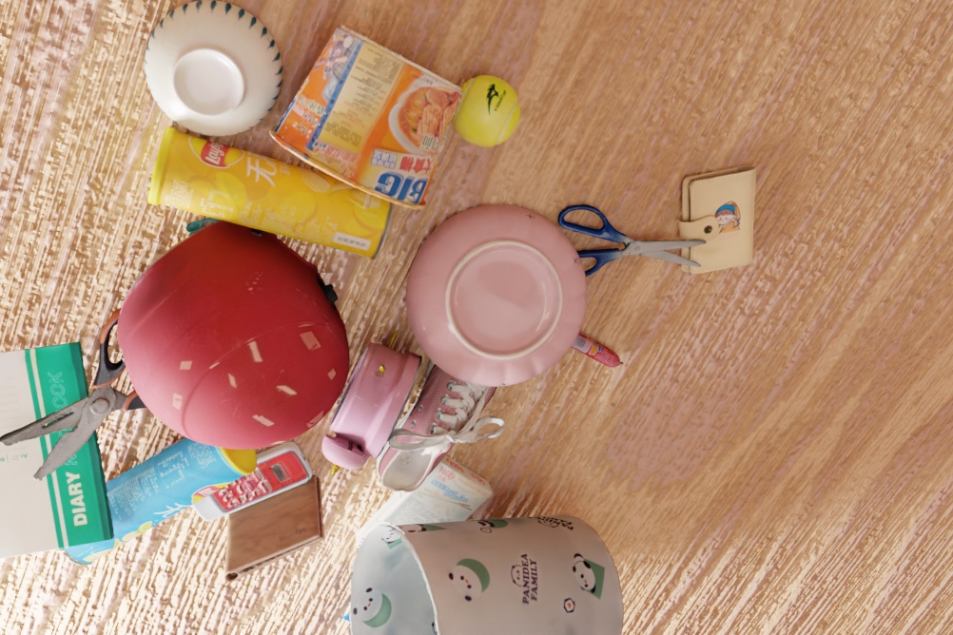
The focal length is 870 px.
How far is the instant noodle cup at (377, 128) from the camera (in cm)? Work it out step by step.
Endpoints: (302, 83), (442, 155)
Physical size ≈ 13.8 cm
Size in pixels = sqrt((442 - 302)^2 + (155 - 83)^2) = 157 px
Distance from the camera = focal length * physical size / size in pixels = 870 * 13.8 / 157 = 76.5 cm
